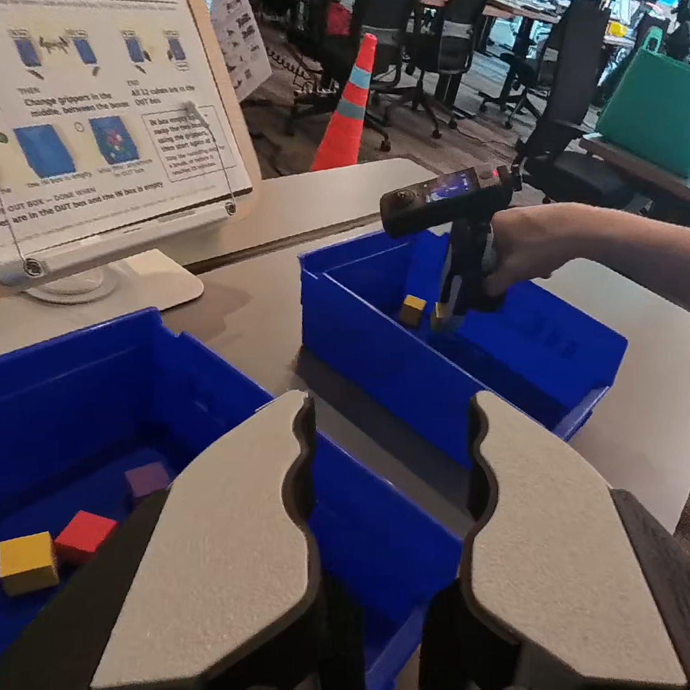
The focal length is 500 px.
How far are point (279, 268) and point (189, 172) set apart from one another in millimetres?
188

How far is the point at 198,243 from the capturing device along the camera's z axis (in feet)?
2.238

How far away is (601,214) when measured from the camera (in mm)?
452

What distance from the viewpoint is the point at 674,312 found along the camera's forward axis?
82.3 centimetres

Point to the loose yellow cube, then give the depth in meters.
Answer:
(412,308), 0.615 meters

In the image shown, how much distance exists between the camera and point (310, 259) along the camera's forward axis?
50.9 centimetres

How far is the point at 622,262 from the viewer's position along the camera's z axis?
44.6cm

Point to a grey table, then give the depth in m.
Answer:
(654, 419), 0.573 m

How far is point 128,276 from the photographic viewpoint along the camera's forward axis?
23.25 inches

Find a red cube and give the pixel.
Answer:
(85, 535)

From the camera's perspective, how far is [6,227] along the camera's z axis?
1.292ft

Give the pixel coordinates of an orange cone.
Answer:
(349, 110)

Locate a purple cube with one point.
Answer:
[146, 480]

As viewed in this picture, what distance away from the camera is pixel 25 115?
1.351 feet

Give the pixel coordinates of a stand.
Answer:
(12, 53)

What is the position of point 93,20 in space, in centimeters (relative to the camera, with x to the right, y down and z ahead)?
(-18.8, -23.8, 45.8)

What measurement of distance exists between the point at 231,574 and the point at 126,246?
41.1 cm

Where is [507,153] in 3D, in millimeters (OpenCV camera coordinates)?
(1294, -1416, 4083)
